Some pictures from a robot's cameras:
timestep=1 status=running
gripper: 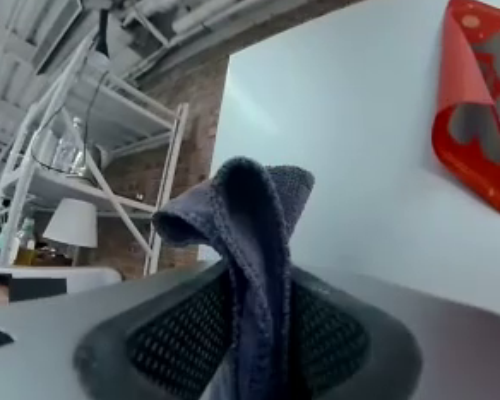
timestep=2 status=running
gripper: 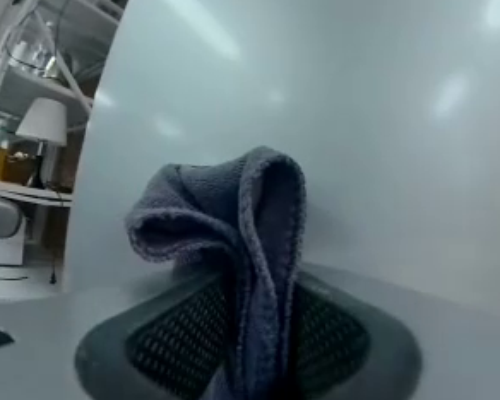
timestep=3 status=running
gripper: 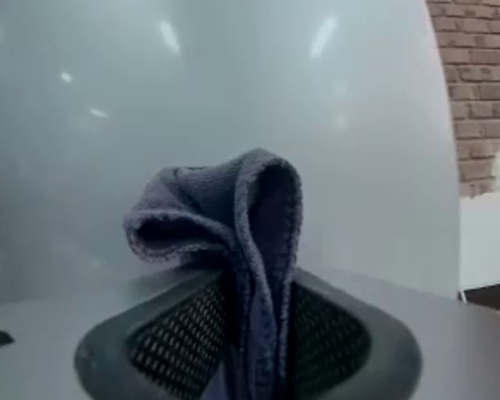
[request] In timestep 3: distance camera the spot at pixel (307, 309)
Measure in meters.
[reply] around 0.091 metres
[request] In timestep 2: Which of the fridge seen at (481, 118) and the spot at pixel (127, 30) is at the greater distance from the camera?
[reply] the spot at pixel (127, 30)
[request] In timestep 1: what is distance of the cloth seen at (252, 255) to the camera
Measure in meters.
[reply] around 0.083 metres
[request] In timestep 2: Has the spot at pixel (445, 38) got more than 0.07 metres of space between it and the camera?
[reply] yes
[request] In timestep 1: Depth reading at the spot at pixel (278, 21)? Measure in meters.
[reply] around 1.167 metres
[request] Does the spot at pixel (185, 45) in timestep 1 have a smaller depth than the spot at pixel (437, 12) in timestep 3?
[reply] no
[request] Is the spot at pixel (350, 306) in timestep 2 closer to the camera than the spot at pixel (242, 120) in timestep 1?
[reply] yes
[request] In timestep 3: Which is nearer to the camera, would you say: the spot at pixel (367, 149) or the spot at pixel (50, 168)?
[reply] the spot at pixel (367, 149)
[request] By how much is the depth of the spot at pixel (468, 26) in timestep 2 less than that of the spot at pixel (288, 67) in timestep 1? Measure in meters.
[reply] 0.151 metres
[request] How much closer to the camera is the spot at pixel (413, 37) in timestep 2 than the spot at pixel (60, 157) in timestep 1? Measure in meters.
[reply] 0.756 metres
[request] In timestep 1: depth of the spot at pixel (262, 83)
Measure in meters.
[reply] around 0.251 metres
